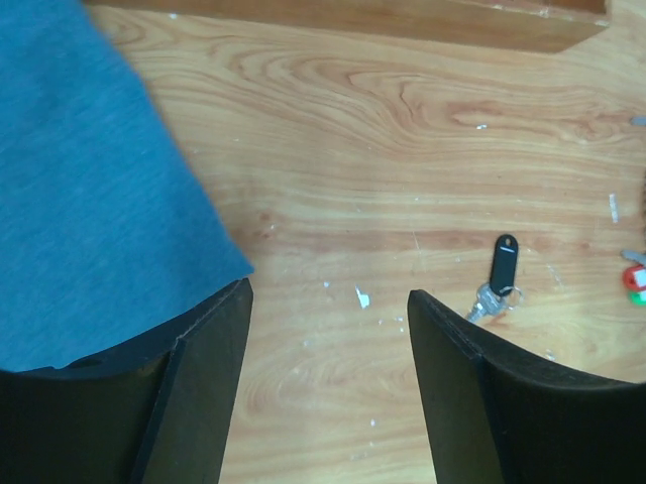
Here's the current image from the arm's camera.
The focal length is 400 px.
Would tapping the black tag located at 506,254 from the left move it closer to the middle of the image?
Answer:
no
In a sideways sweep starting at the far left edge of the camera view, does the gripper line up with the small key located at 490,305 after or before its current spot?
Answer:
after
